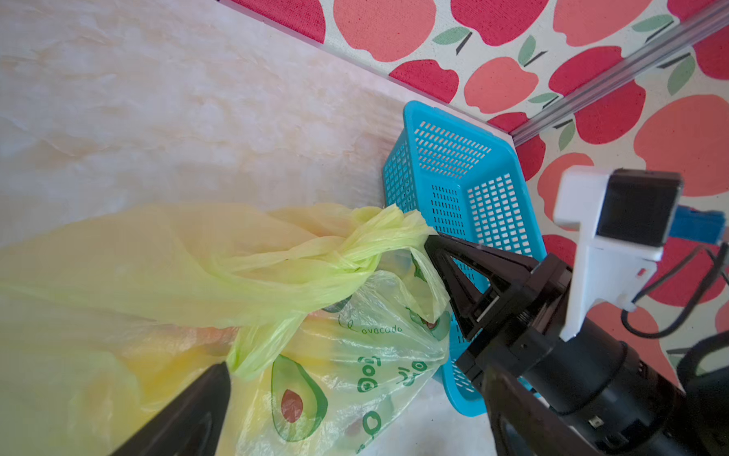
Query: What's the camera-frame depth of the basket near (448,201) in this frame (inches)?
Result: 20.4 in
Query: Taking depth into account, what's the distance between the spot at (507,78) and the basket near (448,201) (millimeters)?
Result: 340 mm
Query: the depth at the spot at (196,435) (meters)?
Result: 0.077 m
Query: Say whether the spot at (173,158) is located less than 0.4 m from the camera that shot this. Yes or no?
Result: yes
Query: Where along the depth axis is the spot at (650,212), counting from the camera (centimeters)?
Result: 13.4 cm
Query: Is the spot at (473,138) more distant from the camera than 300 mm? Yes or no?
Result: yes
